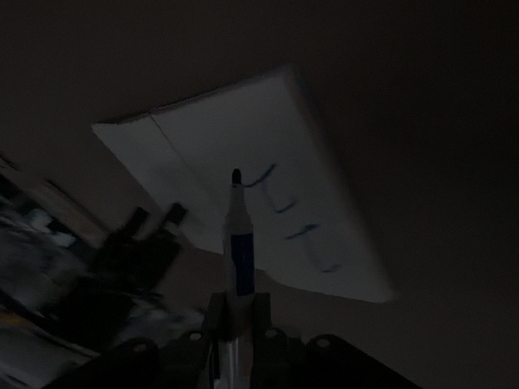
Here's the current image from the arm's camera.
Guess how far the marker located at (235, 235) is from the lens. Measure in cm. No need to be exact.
14 cm
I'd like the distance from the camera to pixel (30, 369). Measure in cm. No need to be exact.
25 cm
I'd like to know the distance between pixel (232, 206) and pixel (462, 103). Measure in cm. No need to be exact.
11 cm
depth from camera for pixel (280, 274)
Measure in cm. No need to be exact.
33 cm
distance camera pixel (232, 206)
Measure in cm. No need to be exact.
14 cm
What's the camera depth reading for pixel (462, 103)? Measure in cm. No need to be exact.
13 cm
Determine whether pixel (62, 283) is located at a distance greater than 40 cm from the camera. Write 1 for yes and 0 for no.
0
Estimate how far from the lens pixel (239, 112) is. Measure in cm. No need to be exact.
19 cm
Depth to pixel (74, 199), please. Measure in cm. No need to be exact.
75 cm
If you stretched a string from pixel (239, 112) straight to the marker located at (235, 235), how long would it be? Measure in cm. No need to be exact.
9 cm
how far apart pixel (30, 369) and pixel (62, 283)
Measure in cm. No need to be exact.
8 cm
